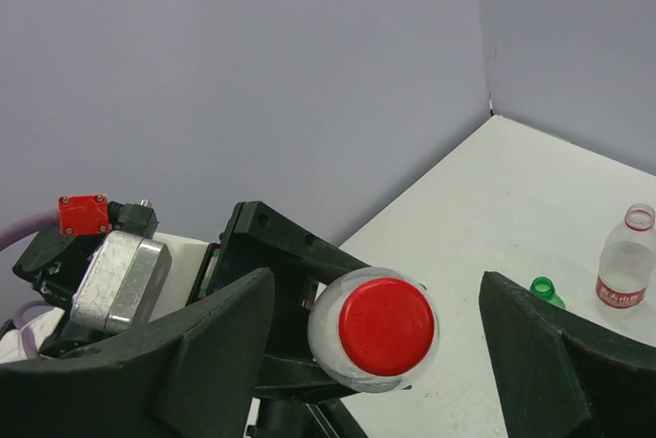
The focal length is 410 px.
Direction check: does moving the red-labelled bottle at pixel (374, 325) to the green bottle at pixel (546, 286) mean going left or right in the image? right
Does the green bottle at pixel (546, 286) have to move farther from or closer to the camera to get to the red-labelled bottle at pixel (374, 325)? closer
